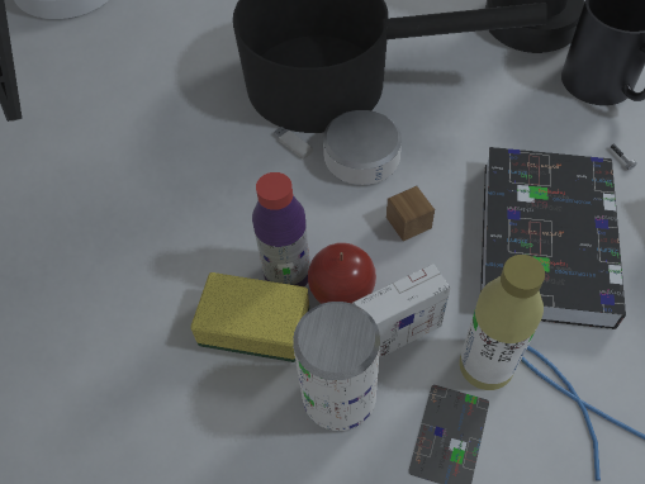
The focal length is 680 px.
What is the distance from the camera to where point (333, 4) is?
84.2cm

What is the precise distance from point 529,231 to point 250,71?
345 mm

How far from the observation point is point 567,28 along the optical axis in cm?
83.4

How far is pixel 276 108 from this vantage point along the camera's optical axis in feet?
2.55

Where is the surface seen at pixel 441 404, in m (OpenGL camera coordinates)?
(0.107, -0.146, -0.602)

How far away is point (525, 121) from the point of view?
2.607 ft

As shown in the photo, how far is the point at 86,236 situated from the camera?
724 millimetres

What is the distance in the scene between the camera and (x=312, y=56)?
2.827 ft

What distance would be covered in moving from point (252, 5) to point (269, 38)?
59 millimetres

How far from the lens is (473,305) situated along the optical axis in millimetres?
659

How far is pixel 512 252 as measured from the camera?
657mm

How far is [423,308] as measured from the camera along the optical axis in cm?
59.2

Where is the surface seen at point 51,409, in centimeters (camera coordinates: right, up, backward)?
(-24.1, -15.0, -61.7)

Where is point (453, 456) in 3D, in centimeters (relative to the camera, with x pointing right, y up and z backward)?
(11.3, -18.5, -57.5)
